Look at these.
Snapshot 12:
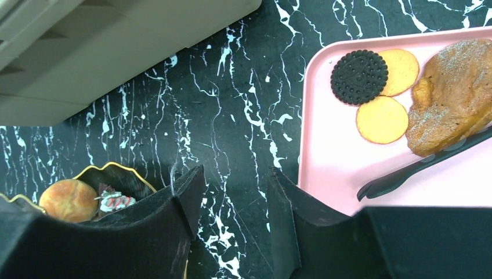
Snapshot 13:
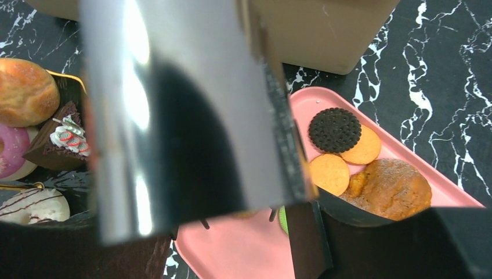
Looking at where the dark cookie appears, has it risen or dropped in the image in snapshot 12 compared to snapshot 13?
Risen.
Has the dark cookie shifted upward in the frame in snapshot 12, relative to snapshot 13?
Yes.
